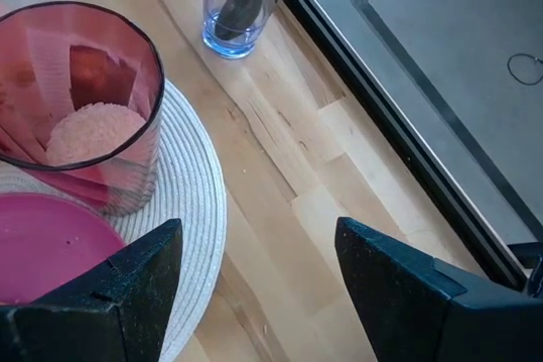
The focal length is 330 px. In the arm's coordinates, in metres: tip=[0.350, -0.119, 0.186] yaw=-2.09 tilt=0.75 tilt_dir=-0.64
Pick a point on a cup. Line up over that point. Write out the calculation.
Cup: at (56, 96)
Where the gripper would land: (225, 283)
Offset right in the picture ≈ -0.119 m
Offset up in the picture ≈ 0.104 m
Picture right, in the arm's axes = (cos(yaw), sin(yaw)) = (cos(-2.09), sin(-2.09)) = (-0.496, -0.868)
Picture up, in the arm's axes = (-sin(yaw), cos(yaw)) = (0.868, -0.496)
Move = offset right * picture right + offset up * picture up = -0.119 * (-0.496, -0.868) + 0.104 * (0.868, -0.496) = (0.149, 0.052) m
New position = tip + move = (0.350, -0.119) + (0.149, 0.052) = (0.499, -0.067) m
Distance to move = sqrt(0.149^2 + 0.052^2) = 0.158 m
Already lined up (within 0.02 m)? 0.158 >= 0.02, so no
